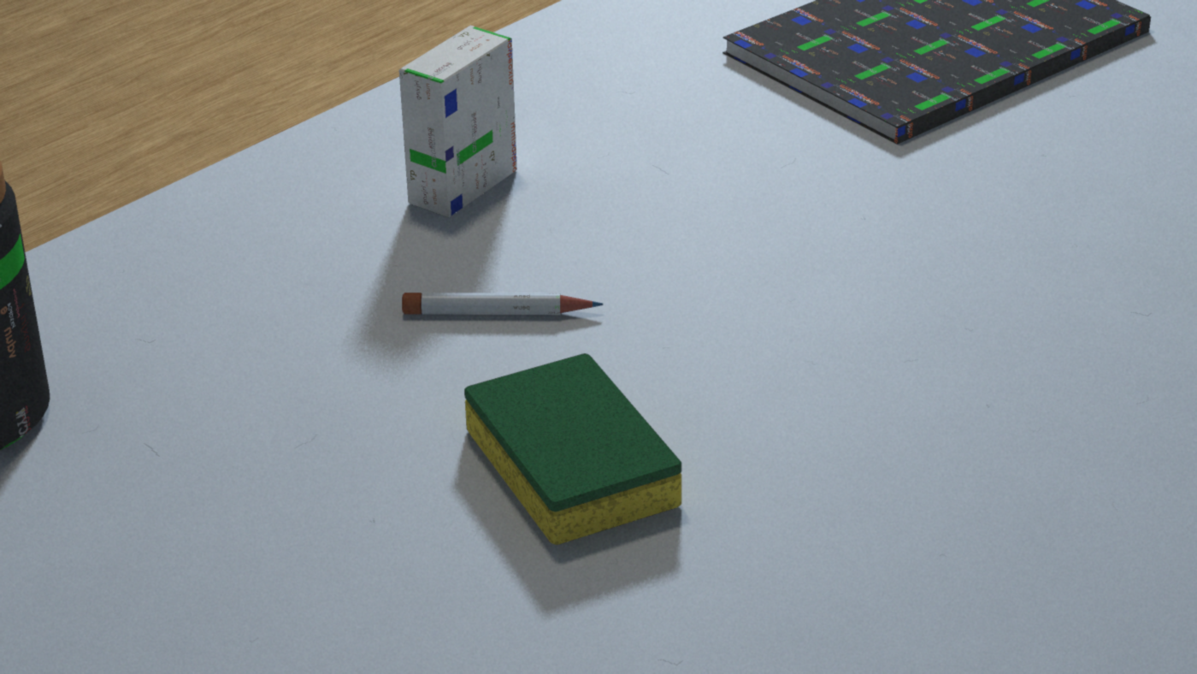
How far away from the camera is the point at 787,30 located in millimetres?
1515

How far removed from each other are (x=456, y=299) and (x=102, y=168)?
2.042 m

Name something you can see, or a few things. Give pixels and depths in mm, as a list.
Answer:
- marker (492, 304): 1258 mm
- book (927, 53): 1485 mm

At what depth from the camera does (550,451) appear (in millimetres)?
1119

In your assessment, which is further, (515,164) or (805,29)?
(805,29)

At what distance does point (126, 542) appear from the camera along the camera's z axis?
1.109m

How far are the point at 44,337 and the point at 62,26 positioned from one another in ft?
7.899

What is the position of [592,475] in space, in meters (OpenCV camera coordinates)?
(-0.003, 0.064, 1.103)

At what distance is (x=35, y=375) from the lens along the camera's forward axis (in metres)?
1.169

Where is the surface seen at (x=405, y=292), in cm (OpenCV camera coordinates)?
(-10.3, -2.4, 126.4)

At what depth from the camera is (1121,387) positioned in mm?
1201

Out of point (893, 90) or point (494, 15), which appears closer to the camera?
point (893, 90)

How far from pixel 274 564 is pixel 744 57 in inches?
21.80

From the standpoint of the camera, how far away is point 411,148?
1340 mm

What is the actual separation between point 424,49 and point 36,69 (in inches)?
22.27

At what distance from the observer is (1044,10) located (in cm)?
153.3

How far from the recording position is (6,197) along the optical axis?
44.48 inches
